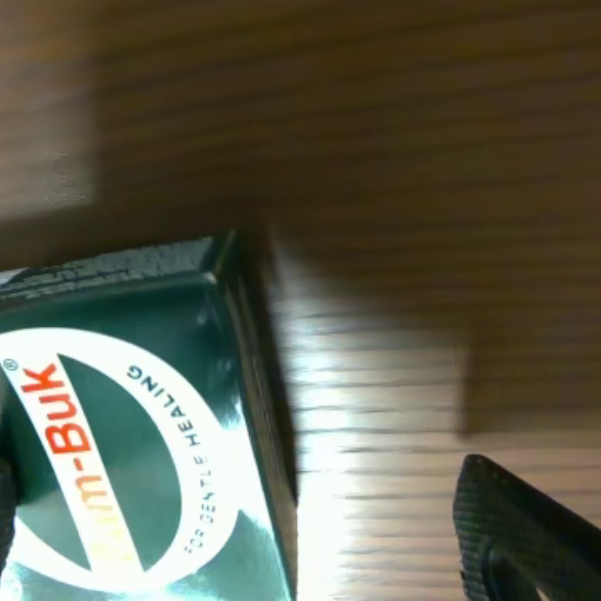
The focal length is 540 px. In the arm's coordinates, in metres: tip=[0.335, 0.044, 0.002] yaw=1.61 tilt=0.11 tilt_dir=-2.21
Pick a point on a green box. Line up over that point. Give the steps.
Green box: pixel (80, 361)
Where the gripper would land: (232, 497)
Offset right in the image ≈ -0.023 m
Offset up in the image ≈ 0.028 m
Image right, in the arm's axes = (cos(yaw), sin(yaw)) = (cos(1.61), sin(1.61)) = (-0.039, 0.999)
Image up, in the arm's axes = (-sin(yaw), cos(yaw)) = (-0.999, -0.039)
Move = offset right · image right + offset up · image up = -0.023 · (-0.039, 0.999) + 0.028 · (-0.999, -0.039) = (-0.027, -0.024) m
Goal = tip + move = (0.335, 0.044) + (-0.027, -0.024) = (0.308, 0.020) m
Length of the move = √((-0.027)² + (-0.024)²) = 0.036 m
Lined up before the move (within 0.02 m)? 0.036 ≥ 0.02, so no
